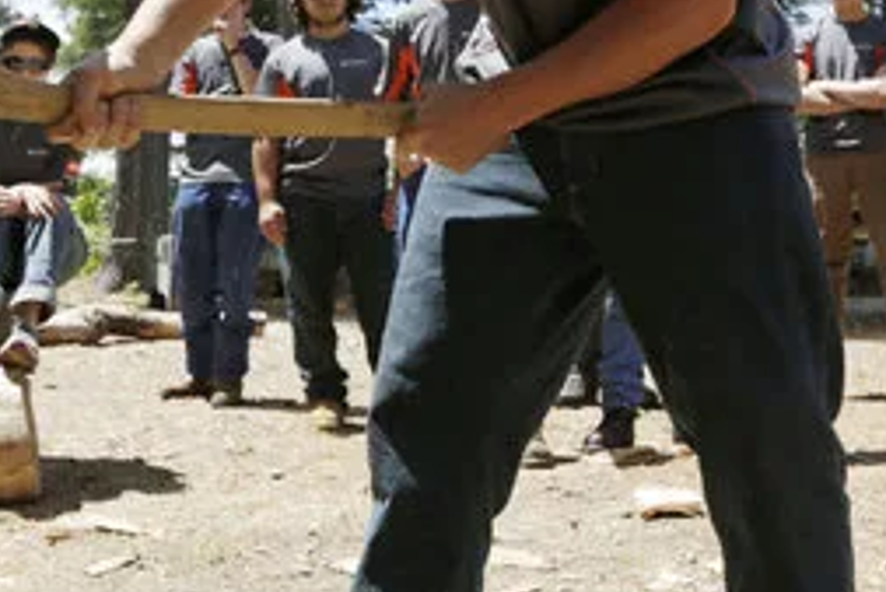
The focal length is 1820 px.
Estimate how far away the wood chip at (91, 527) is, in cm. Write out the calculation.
Opposite edges: (43, 530), (150, 529)
True size ≈ 37.7 cm
Size in pixels = √((150 − 43)² + (530 − 529)²) = 107 px
Depth = focal length × true size / size in pixels = 1820 × 37.7 / 107 = 641.3 cm
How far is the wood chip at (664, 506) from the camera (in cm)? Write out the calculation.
Opposite edges: (631, 508), (704, 503)
True size ≈ 25.3 cm
Size in pixels = √((704 − 631)² + (508 − 503)²) = 73 px
Depth = focal length × true size / size in pixels = 1820 × 25.3 / 73 = 630.8 cm
